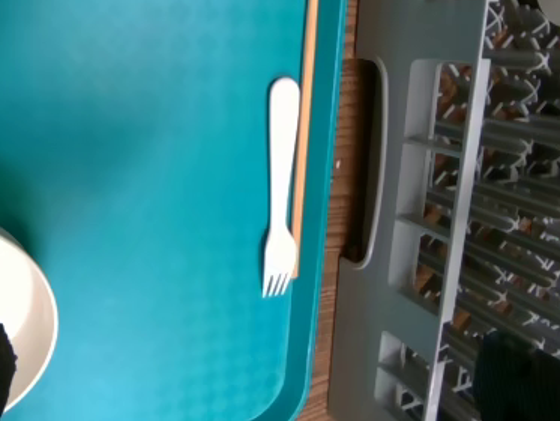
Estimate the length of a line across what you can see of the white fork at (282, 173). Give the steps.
Actual span ≈ 15.7 cm
Endpoints: (278, 294), (286, 78)
Span in pixels = sqrt((286 - 278)^2 + (294 - 78)^2) = 216 px
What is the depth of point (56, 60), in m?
0.27
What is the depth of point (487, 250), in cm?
40.8
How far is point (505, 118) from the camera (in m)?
0.40
